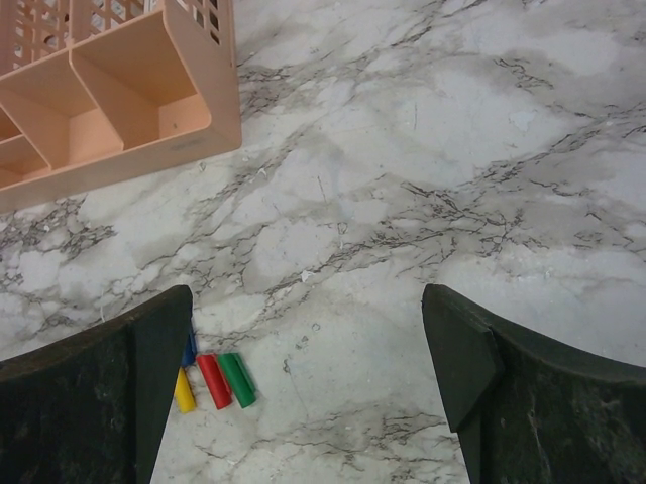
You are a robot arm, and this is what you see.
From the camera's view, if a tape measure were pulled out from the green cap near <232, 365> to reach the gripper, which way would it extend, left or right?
right
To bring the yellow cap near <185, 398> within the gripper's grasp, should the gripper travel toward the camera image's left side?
yes
